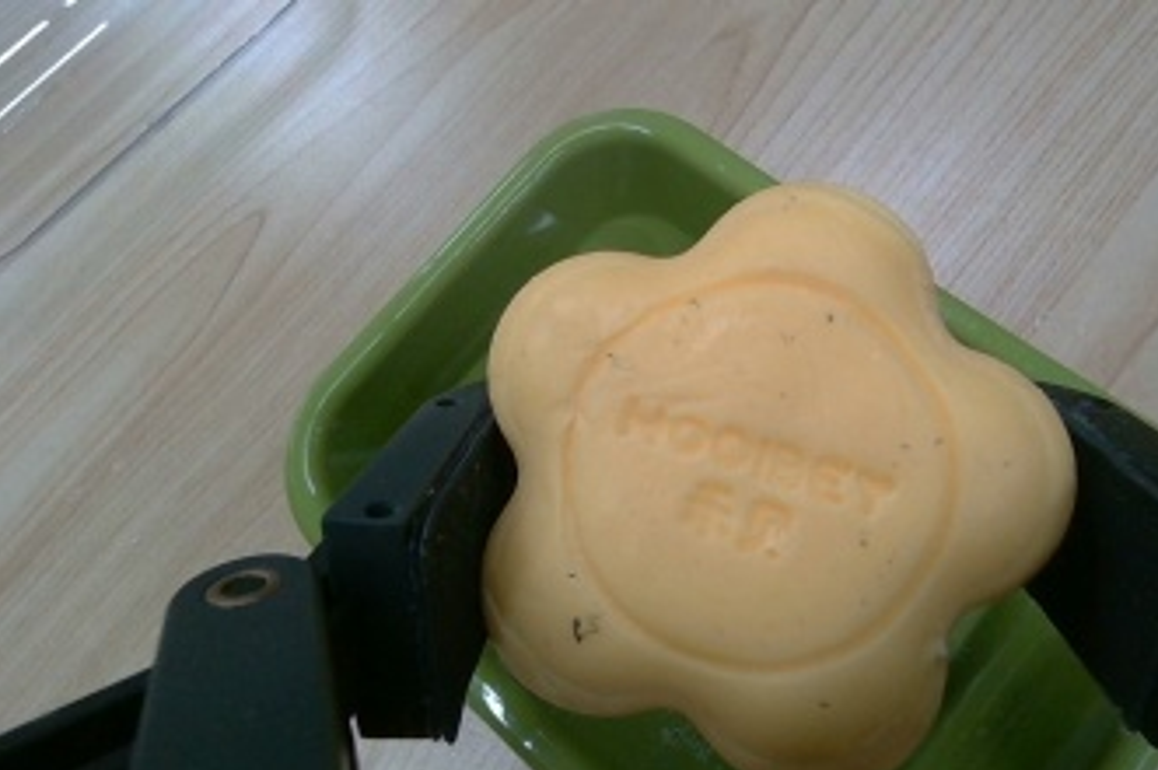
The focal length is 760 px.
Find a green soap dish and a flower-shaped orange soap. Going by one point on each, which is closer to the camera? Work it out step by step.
Green soap dish: at (1030, 768), depth ≈ 10.6 cm
Flower-shaped orange soap: at (799, 467), depth ≈ 6.3 cm
Depths: 6.3 < 10.6
Answer: flower-shaped orange soap
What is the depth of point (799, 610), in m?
0.062
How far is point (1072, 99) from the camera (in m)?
0.161
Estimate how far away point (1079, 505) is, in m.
0.078
